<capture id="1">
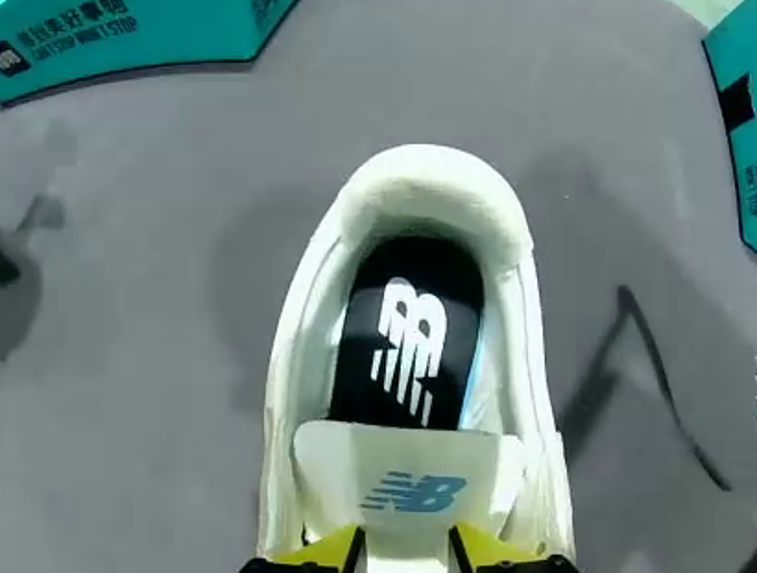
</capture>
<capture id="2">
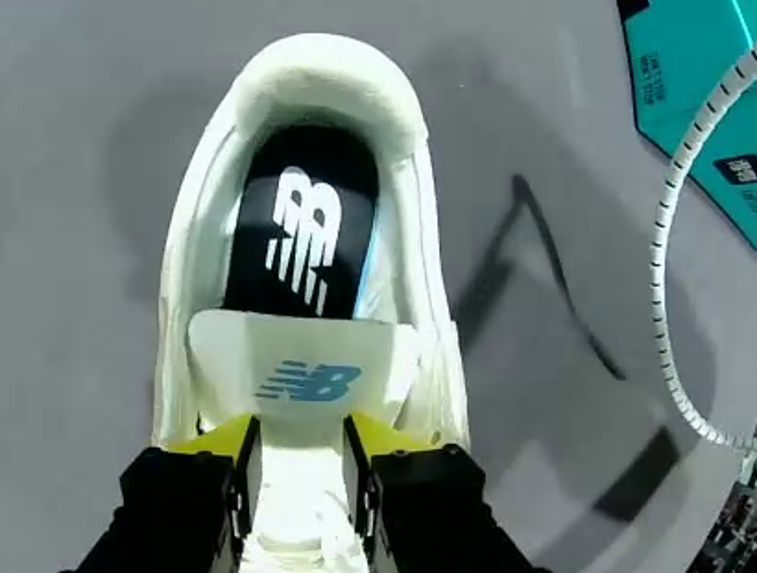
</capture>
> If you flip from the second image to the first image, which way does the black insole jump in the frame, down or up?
down
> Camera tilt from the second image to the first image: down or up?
up
